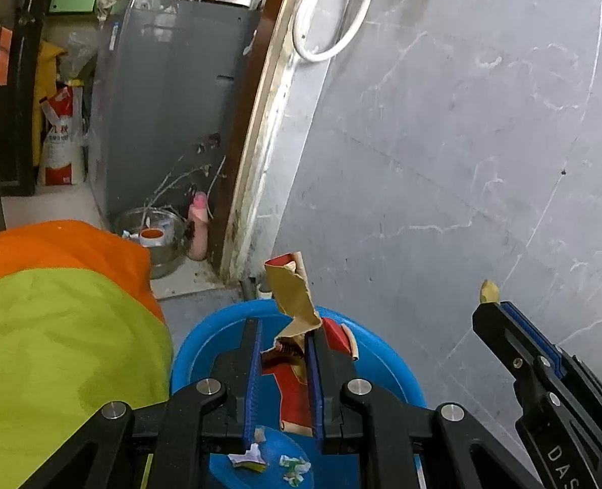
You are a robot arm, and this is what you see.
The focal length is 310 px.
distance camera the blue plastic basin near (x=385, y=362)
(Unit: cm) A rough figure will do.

Close to 36 cm.

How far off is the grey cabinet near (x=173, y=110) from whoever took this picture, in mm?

About 900 mm from the camera.

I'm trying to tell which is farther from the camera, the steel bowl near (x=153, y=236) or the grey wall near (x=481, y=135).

The steel bowl is deeper.

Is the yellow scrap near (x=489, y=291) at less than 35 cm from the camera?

Yes.

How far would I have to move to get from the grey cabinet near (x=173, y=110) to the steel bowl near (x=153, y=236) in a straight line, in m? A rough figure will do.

Looks like 0.43 m.

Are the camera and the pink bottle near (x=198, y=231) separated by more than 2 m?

No.

